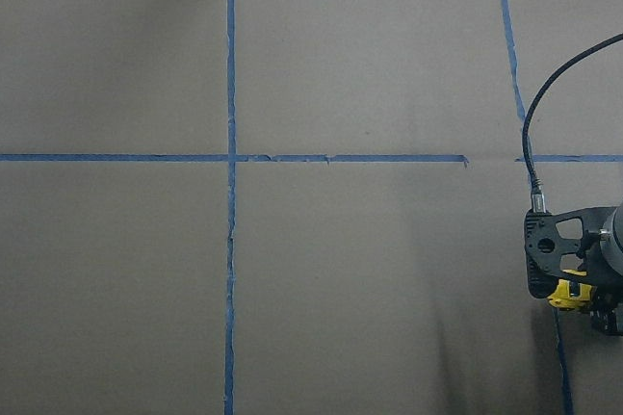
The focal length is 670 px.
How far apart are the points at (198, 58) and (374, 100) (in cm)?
25.3
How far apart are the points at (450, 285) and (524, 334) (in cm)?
10.4
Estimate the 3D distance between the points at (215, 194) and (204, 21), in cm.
27.4
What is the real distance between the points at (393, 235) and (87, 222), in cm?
39.2
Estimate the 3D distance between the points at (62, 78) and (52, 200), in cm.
18.5
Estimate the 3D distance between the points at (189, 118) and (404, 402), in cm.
46.3
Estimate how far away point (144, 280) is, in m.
0.838
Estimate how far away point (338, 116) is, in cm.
92.5
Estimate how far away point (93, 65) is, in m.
0.946
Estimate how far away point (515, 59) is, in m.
0.959
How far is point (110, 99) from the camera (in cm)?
93.2
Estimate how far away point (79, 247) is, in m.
0.852
